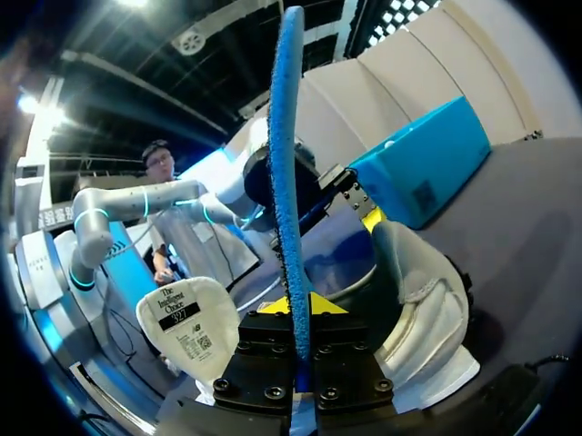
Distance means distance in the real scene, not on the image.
- what is distance between the spot at pixel (220, 89) and the spot at pixel (391, 110)
Roughly is fine.
- 452 centimeters
- what is distance between the spot at pixel (405, 249) and the spot at pixel (415, 357)
Roughly is fine.
- 6 centimeters
- what is distance between the spot at pixel (320, 118) and the spot at pixel (433, 130)
Roughly is fine.
- 160 centimeters
- the depth at the spot at pixel (326, 239)? Roughly is fine.
- 59 centimeters
- What is the distance between the camera and the spot at pixel (415, 357)? Roughly is fine.
- 6 centimeters
- Which is closer to the camera if you compare the spot at pixel (433, 130) and the spot at pixel (405, 249)?
- The spot at pixel (405, 249)
- Which lies at a shorter distance from the camera: the spot at pixel (320, 118) or the spot at pixel (220, 89)?
- The spot at pixel (320, 118)
